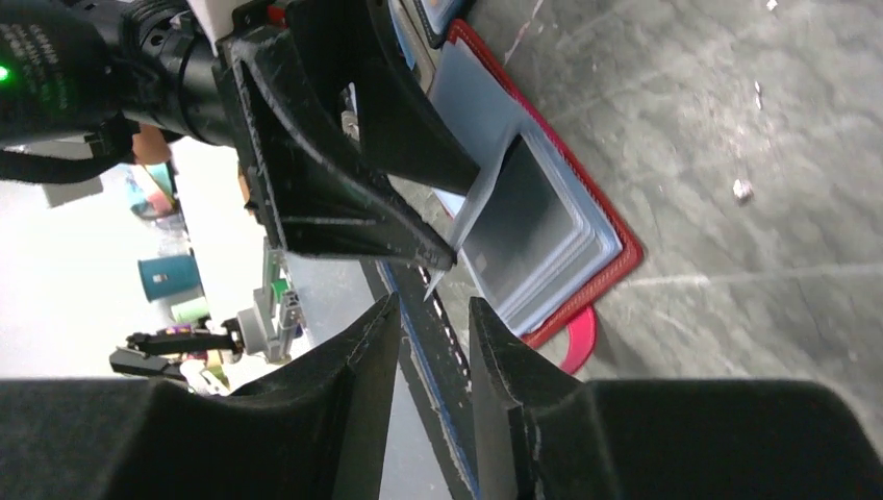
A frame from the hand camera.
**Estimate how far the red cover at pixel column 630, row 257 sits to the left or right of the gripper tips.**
The lateral move that lines the hand up with the red cover at pixel column 630, row 257 is 8.0 centimeters right.

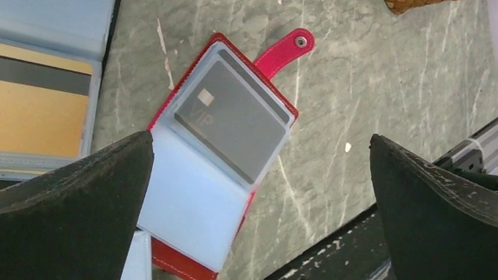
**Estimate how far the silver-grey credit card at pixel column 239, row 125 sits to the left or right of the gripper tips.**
The lateral move that lines the hand up with the silver-grey credit card at pixel column 239, row 125 is 2.2 centimeters left.

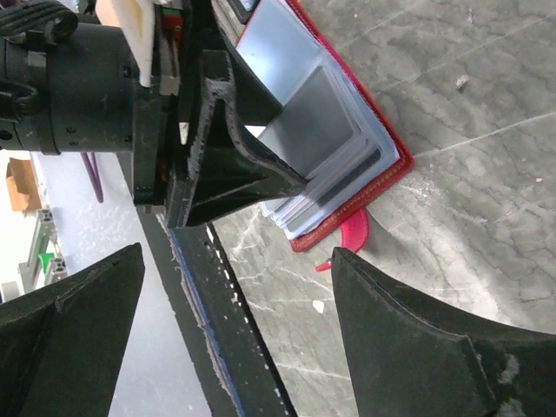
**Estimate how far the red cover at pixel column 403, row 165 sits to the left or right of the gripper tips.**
The lateral move that lines the hand up with the red cover at pixel column 403, row 165 is 8.7 centimeters right.

